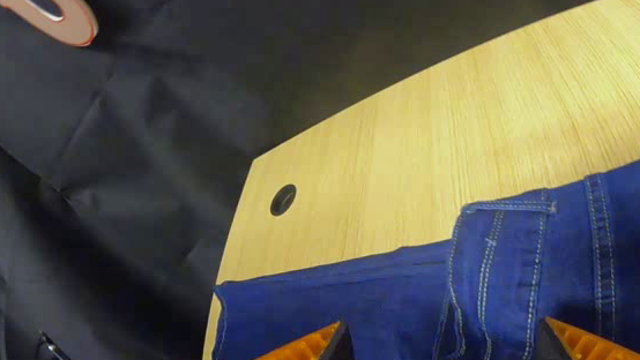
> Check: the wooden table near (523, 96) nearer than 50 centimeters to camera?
Yes.
